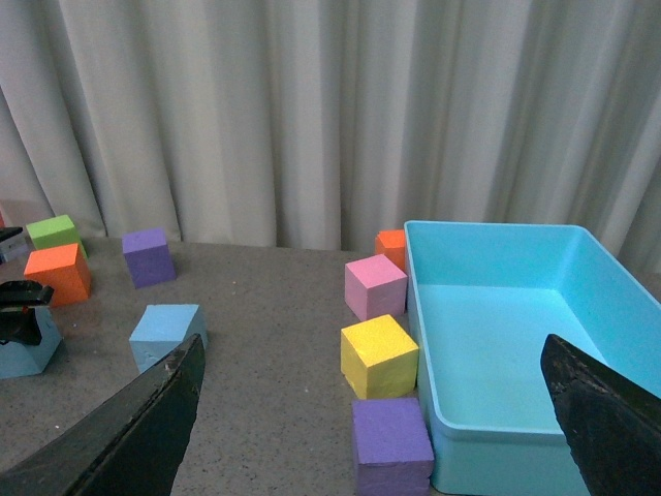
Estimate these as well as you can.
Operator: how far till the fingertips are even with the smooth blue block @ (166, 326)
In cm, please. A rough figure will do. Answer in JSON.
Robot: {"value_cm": 26}
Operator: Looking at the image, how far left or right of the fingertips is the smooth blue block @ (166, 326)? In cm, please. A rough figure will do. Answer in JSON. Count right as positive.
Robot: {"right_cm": -18}
